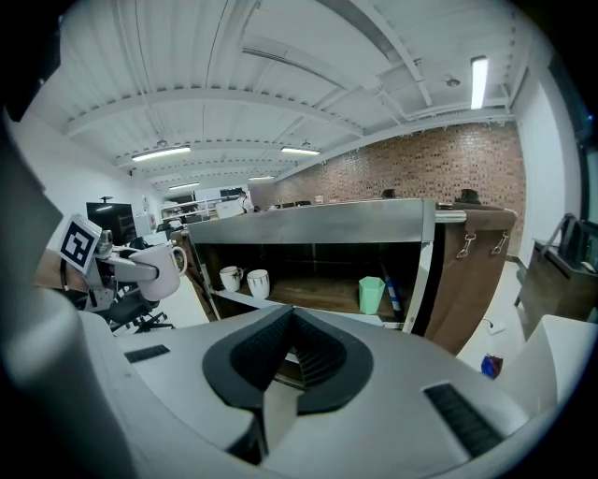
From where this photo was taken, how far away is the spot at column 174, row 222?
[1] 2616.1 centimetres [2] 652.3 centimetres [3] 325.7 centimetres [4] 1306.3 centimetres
[3]
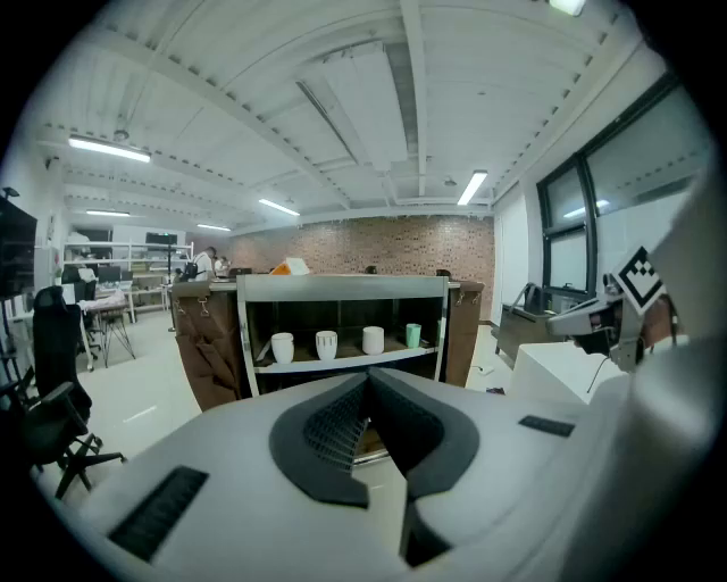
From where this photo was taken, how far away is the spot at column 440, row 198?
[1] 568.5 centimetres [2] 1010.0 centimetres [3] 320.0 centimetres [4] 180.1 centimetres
[3]
